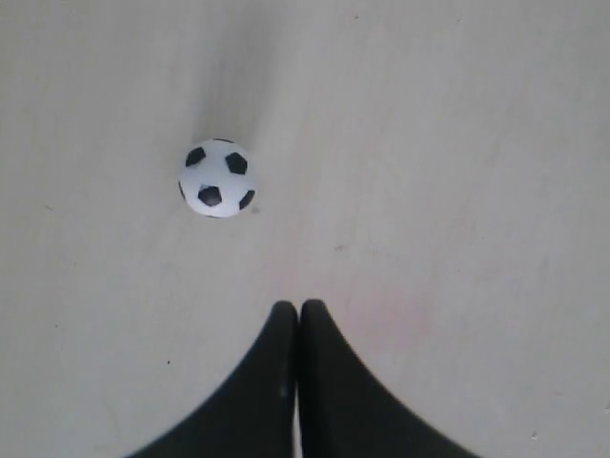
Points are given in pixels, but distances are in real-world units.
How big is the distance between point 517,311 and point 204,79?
8.84 inches

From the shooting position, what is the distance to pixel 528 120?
27.2 centimetres

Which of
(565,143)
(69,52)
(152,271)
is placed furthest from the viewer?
(565,143)

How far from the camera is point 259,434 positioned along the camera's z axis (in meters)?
0.064

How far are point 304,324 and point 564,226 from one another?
0.807 ft

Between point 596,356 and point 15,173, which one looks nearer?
point 15,173

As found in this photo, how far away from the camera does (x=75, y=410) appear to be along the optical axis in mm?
226

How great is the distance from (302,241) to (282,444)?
18.4 cm

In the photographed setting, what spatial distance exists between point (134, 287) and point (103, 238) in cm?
2.8

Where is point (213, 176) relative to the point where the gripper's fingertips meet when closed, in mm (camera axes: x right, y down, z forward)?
(-37, -46, 73)

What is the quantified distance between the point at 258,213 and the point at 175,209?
0.040m

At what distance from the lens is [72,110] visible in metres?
0.208

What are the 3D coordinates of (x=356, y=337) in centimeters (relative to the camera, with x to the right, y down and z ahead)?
(2.9, 7.0, 26.1)

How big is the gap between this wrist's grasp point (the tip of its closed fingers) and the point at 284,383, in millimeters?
41

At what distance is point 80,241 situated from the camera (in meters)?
0.216

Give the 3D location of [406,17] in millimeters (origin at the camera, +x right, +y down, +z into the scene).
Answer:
(53, -99, 244)

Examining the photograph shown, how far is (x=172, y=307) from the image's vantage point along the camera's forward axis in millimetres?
231

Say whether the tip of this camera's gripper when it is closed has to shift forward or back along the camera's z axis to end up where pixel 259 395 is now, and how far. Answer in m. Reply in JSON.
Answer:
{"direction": "back", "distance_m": 0.045}

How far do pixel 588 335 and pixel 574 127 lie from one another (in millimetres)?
134

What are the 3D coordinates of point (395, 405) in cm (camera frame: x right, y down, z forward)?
(1.4, 3.0, 7.4)

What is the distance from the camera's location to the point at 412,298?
0.267 m

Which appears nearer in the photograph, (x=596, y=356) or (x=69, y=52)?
(x=69, y=52)

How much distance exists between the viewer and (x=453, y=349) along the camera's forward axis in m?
0.279

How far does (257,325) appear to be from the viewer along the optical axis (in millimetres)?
245

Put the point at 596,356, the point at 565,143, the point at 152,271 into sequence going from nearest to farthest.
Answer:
the point at 152,271
the point at 565,143
the point at 596,356

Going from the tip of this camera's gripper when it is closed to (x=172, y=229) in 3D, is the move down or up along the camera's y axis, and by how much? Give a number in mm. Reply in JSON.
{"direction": "up", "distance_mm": 23}

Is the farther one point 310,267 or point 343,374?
point 310,267
